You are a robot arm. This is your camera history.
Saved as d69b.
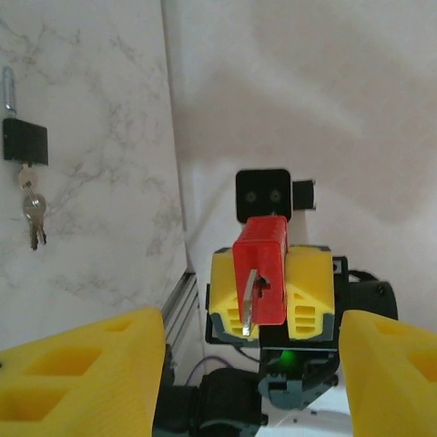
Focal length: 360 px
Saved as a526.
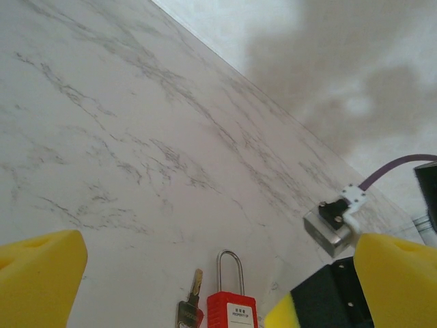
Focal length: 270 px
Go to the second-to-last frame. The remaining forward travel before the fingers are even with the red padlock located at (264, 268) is 5.4 centimetres.
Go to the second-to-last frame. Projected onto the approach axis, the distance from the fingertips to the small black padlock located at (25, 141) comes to 16.5 centimetres.
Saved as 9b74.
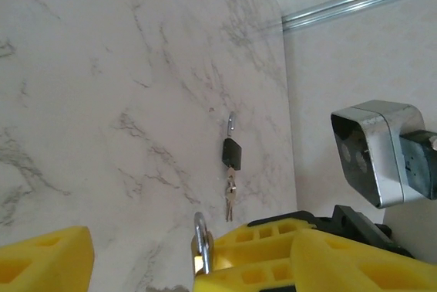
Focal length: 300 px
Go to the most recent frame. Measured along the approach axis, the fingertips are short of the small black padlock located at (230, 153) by 23.4 centimetres.
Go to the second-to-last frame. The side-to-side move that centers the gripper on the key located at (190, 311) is 2.3 centimetres to the left.
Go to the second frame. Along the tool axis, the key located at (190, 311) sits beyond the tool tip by 5.4 centimetres.
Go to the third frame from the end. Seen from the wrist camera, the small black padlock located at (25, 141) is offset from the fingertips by 15.8 centimetres to the left.
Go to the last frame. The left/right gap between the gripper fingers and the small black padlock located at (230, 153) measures 4.3 centimetres to the right.
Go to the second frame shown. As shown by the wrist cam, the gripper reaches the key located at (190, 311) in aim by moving down.
